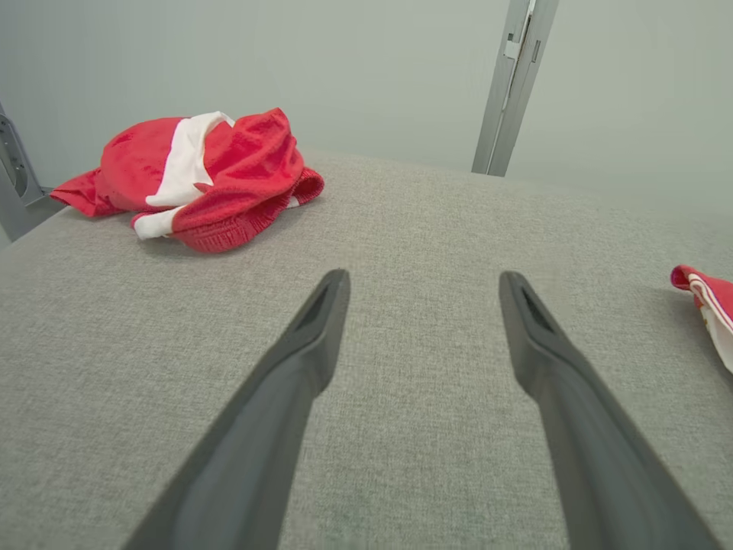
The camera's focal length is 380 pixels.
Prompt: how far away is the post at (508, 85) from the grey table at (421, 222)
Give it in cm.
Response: 48.4

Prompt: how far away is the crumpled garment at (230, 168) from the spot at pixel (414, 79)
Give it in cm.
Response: 51.2

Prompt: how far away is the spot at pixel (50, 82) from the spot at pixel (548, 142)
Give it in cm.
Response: 101.3

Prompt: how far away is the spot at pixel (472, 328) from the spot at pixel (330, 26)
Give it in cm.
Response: 63.4

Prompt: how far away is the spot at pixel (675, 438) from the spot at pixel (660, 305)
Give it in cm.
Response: 11.1

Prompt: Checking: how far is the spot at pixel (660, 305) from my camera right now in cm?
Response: 25.1

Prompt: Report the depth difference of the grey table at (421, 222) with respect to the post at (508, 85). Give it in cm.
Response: -31.4

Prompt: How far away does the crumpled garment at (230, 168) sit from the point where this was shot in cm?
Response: 27.9

